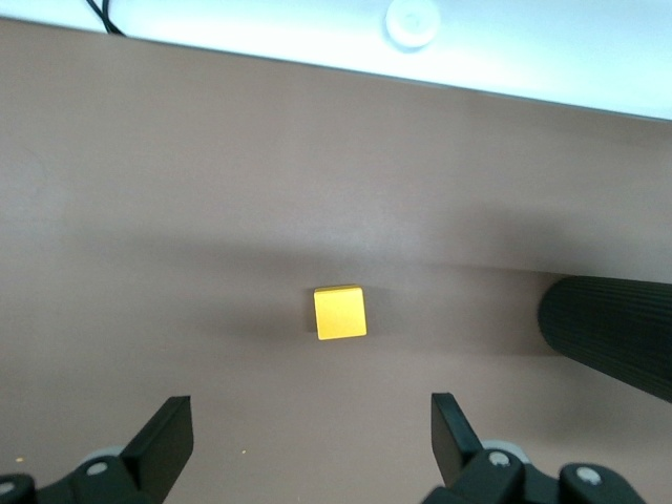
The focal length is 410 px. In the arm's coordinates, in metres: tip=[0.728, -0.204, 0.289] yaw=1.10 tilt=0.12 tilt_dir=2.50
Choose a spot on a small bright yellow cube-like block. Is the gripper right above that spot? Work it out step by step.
Small bright yellow cube-like block: pixel (339, 305)
Where the gripper would land: (320, 313)
Error right in the picture ≈ 0.020 m
Error up in the picture ≈ 0.008 m
Picture right, in the arm's axes = (cos(yaw), sin(yaw)) = (cos(1.10), sin(1.10)) = (0.454, 0.891)
Picture up, in the arm's axes = (-sin(yaw), cos(yaw)) = (-0.891, 0.454)
Move = error right × picture right + error up × picture up = 0.020 × (0.454, 0.891) + 0.008 × (-0.891, 0.454) = (0.002, 0.021) m
Target = tip + move = (0.728, -0.204) + (0.002, 0.021) = (0.730, -0.183) m
Length of the move = √(0.002² + 0.021²) = 0.021 m
Lined up (within 0.02 m)? 0.021 ≥ 0.02, so no
